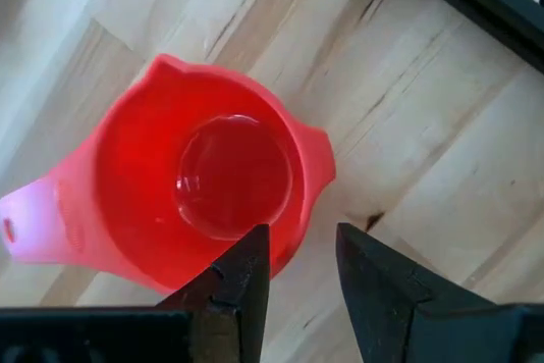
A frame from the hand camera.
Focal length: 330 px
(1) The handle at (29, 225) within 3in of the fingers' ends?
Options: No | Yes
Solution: No
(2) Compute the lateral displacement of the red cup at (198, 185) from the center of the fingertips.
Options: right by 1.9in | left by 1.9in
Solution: left by 1.9in
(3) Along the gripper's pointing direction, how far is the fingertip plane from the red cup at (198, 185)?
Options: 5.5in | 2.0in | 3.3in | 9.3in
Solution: 2.0in
